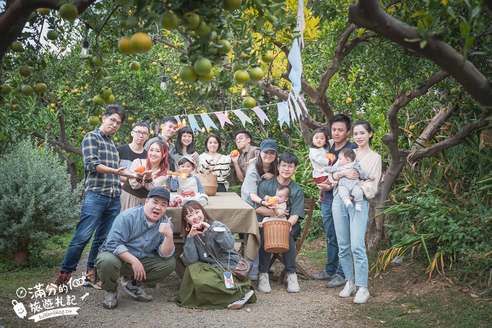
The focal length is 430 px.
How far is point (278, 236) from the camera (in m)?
4.191
